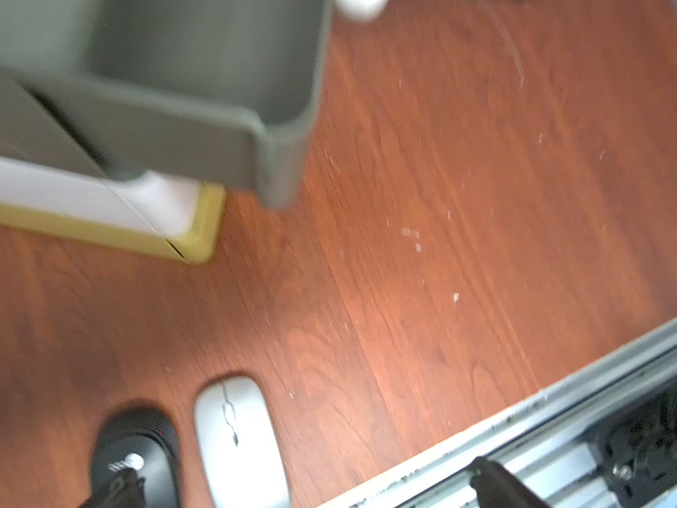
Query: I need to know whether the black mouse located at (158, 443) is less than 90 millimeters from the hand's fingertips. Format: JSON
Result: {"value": false}
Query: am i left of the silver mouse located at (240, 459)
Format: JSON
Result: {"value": false}
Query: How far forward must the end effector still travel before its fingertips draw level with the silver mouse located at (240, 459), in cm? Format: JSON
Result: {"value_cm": 10.9}
